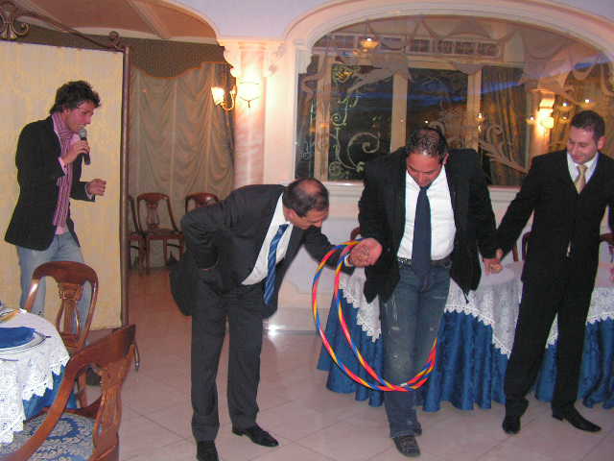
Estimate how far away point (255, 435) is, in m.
3.313
